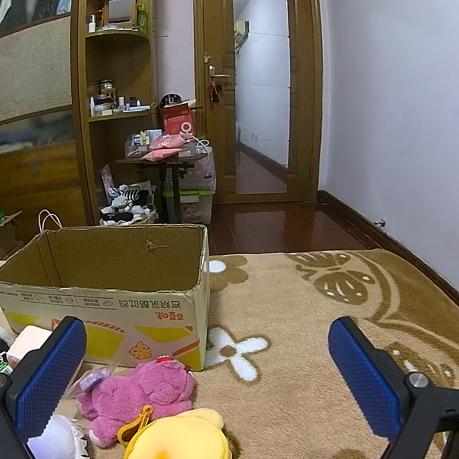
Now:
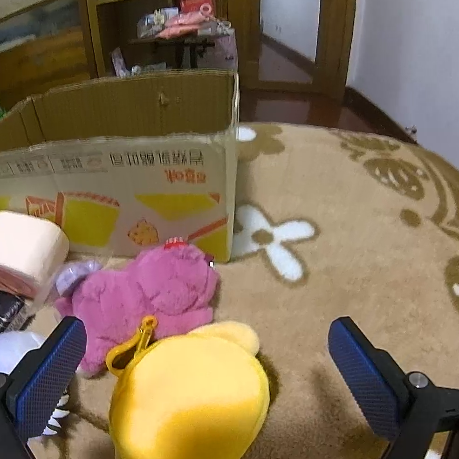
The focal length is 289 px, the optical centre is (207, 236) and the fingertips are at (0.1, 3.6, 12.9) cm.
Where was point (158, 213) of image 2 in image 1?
[151, 338]
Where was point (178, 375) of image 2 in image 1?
[168, 440]
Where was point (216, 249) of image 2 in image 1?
[192, 362]
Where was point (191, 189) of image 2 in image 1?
[173, 323]
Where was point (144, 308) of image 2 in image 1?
[144, 400]
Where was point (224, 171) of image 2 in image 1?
[194, 313]
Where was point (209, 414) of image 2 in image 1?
out of view
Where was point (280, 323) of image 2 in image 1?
[240, 409]
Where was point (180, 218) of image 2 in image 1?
[166, 342]
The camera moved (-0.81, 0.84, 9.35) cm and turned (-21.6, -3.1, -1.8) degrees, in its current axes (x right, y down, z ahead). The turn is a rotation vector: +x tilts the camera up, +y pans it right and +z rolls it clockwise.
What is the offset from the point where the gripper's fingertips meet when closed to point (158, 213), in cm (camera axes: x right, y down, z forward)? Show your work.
Match in image 1: (151, 338)
Lens distortion: too large to triangulate
Depth ≈ 19.5 cm
Right of the camera = (x − centre x) × depth ÷ focal length = (158 − 207) × 19.5 ÷ 289 = -3.3 cm
Down from the camera = (y − centre y) × depth ÷ focal length = (213 − 236) × 19.5 ÷ 289 = -1.6 cm
From the fingertips = (right, down, depth) − fingertips = (-3.3, -1.6, 19.5) − (0.1, 3.6, 12.9) = (-3.4, -5.2, 6.6) cm
Between the fingers? no
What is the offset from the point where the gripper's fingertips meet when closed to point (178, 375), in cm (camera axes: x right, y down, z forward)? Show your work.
Match in image 1: (168, 440)
Lens distortion: too large to triangulate
Depth ≈ 13.0 cm
Right of the camera ≈ -1.4 cm
Down from the camera ≈ 6.9 cm
From the fingertips = (right, down, depth) − fingertips = (-1.4, 6.9, 13.0) − (0.1, 3.6, 12.9) = (-1.5, 3.3, 0.1) cm
Between the fingers? no
